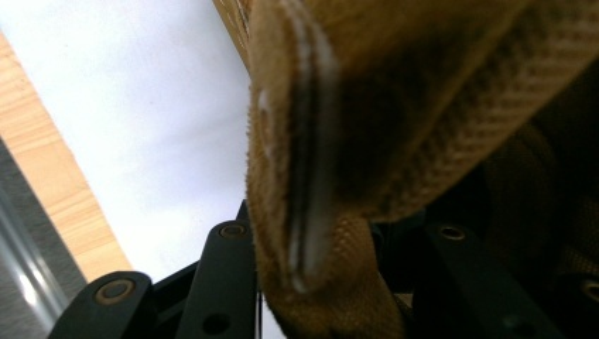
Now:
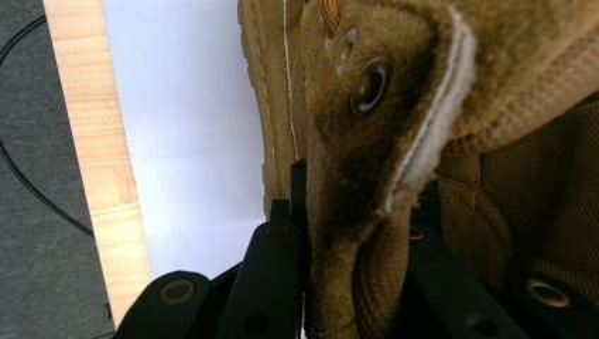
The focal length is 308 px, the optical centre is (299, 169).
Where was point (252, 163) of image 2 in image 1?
[220, 86]
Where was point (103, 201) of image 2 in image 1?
[56, 193]
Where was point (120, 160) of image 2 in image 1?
[56, 133]
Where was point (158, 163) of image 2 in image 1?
[94, 121]
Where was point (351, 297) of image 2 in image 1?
moved
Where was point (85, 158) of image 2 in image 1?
[15, 143]
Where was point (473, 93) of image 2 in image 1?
moved
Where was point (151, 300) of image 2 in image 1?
on the gripper
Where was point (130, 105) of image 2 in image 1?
[27, 46]
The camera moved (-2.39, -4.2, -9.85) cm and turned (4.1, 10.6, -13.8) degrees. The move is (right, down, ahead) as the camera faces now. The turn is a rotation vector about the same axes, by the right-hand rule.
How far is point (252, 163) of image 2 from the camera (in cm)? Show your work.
Same point in image 1: (220, 86)
Lens distortion: small
Corrected for the turn = (220, 86) rotated by (-4.1, -10.6, 13.8) degrees = (179, 81)
Parallax in y = 81 - 163 = -82 px
Pixels from centre = 81 - 169 = -88 px
Depth = (focal length × move down - pixels from centre × move ahead) / parallax = (308 × (-4.2) - (-88) × (-9.85)) / (-82) = (-1293.6 - 866.8) / (-82) = -2160.4 / (-82) = 26.3 cm
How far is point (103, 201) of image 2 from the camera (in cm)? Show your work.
Same point in image 1: (56, 193)
Lens distortion: small
Corrected for the turn = (56, 193) rotated by (-4.1, -10.6, 13.8) degrees = (-55, 144)
Parallax in x = -55 - 103 = -158 px
Pixels from centre = -55 - 299 = -354 px
Depth = (focal length × move right - pixels from centre × move ahead) / parallax = (308 × (-2.39) - (-354) × (-9.85)) / (-158) = (-736.12 - 3486.9) / (-158) = -4223.02 / (-158) = 26.7 cm
